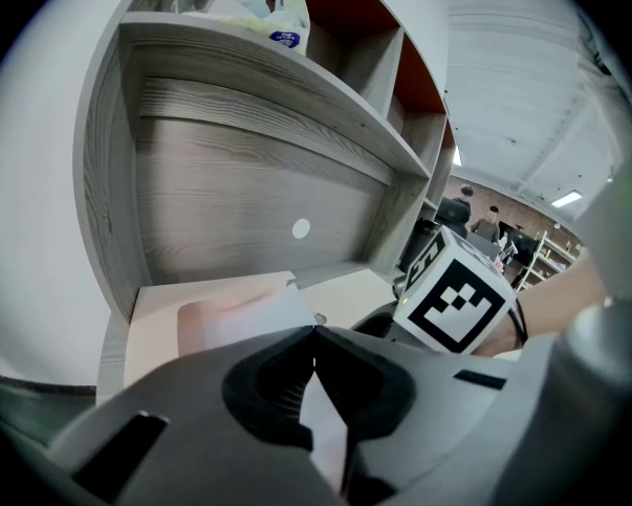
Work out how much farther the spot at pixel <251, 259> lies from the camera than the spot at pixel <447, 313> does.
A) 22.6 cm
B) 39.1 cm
A
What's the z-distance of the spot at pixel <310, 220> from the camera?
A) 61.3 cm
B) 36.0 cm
B
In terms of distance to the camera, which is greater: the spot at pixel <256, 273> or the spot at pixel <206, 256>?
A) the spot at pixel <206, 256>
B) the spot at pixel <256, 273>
B
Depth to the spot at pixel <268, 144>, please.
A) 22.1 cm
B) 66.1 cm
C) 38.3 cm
A
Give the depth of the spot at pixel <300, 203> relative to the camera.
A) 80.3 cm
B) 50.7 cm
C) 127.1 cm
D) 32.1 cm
D
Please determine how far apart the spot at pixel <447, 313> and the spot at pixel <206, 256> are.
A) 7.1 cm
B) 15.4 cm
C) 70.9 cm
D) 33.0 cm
D
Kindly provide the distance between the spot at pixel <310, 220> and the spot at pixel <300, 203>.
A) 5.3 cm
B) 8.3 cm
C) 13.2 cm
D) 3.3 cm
A
